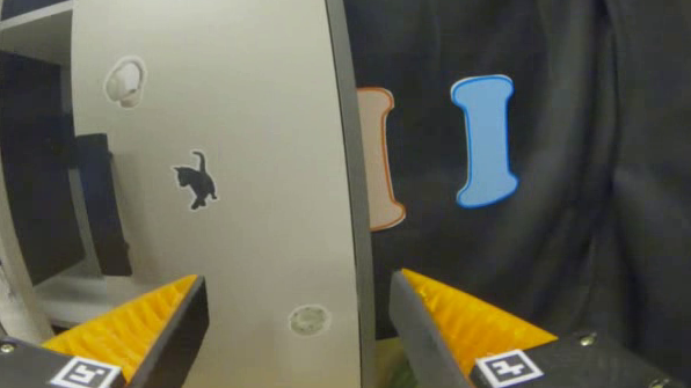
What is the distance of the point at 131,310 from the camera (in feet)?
0.377

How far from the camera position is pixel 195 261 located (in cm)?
34.0

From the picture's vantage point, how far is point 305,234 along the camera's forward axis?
0.346 meters

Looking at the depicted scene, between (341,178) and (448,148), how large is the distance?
43.9cm

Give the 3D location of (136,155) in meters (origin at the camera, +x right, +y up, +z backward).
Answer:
(-0.199, 0.035, -0.311)

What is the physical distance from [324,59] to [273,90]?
0.057 meters

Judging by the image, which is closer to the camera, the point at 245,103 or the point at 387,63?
the point at 245,103

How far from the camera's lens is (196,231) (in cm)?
33.4

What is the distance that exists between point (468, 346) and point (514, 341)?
0.015 m

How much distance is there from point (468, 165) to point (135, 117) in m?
0.624

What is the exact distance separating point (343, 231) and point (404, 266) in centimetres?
45.7

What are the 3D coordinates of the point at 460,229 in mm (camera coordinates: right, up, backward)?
(246, -93, -765)

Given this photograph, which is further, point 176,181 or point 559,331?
point 559,331

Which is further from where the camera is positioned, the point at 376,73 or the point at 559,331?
the point at 559,331

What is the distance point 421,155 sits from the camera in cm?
71.2

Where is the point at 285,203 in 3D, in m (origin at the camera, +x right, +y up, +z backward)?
(-0.054, -0.010, -0.337)

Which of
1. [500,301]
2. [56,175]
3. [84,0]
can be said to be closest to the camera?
[84,0]

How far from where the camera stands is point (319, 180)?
0.336m

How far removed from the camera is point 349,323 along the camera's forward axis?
373 mm

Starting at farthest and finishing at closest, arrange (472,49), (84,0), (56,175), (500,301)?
(500,301)
(472,49)
(56,175)
(84,0)

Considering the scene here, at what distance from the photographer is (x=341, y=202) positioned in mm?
343

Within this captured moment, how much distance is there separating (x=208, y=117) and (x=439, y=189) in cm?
53.3

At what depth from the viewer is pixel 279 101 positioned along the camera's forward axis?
31.7 cm
